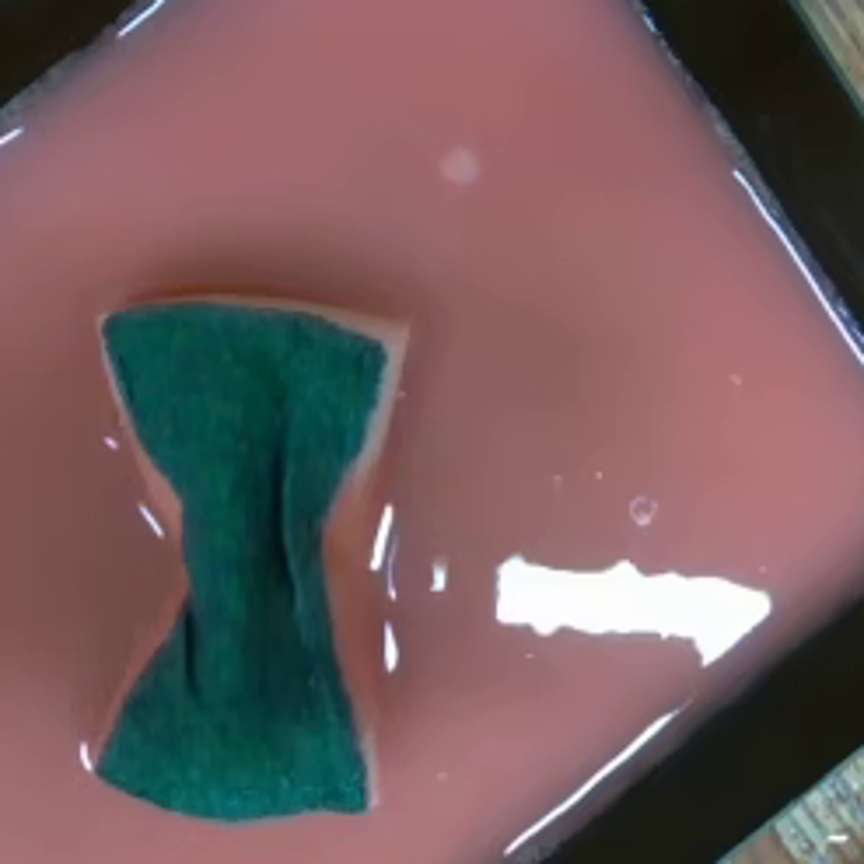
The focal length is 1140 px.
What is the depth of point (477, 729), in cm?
23.0
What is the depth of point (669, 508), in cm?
22.6
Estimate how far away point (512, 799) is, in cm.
23.3
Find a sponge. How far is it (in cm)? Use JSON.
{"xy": [257, 383], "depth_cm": 18.6}
